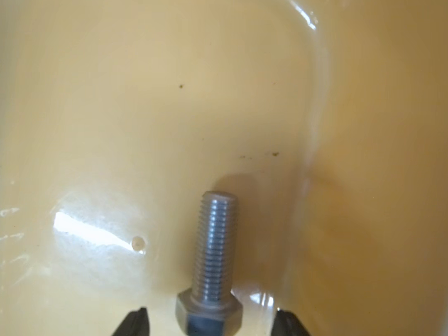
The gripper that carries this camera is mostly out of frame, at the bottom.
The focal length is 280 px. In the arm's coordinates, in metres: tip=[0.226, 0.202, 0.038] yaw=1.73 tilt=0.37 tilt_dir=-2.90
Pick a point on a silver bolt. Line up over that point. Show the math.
Silver bolt: pixel (208, 305)
Where the gripper would land: (210, 308)
Offset right in the picture ≈ -0.001 m
Offset up in the picture ≈ 0.000 m
Picture right, in the arm's axes = (cos(yaw), sin(yaw)) = (cos(1.73), sin(1.73)) = (-0.159, 0.987)
Picture up, in the arm's axes = (-sin(yaw), cos(yaw)) = (-0.987, -0.159)
Move = offset right × picture right + offset up × picture up = -0.001 × (-0.159, 0.987) + 0.000 × (-0.987, -0.159) = (0.000, -0.001) m
Target = tip + move = (0.226, 0.202) + (0.000, -0.001) = (0.226, 0.201) m
Length of the move = √(0.000² + (-0.001)²) = 0.001 m
Lined up before the move (within 0.02 m)? 0.001 < 0.02, so yes
